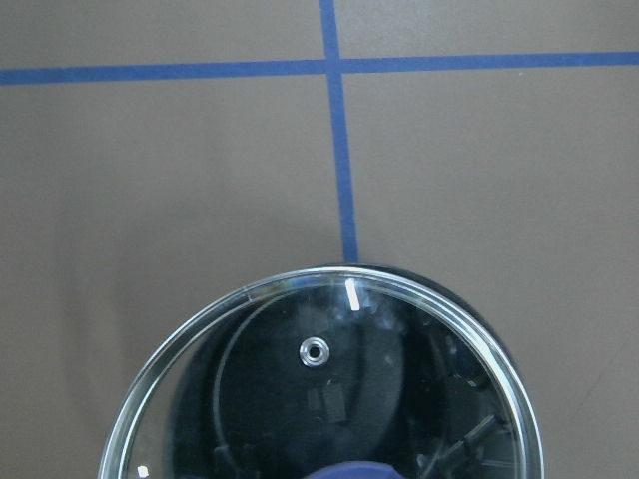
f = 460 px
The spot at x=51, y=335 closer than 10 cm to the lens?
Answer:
No
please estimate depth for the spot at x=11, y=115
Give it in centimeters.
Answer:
Around 28.3 cm.
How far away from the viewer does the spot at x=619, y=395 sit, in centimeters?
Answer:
The camera is 31.7 cm from the spot at x=619, y=395.
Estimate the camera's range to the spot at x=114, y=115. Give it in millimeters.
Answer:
Looks like 290 mm.
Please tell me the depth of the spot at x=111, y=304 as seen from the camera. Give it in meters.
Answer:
About 0.284 m.
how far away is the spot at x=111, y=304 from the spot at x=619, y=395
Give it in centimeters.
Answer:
Best guess: 34.2 cm.
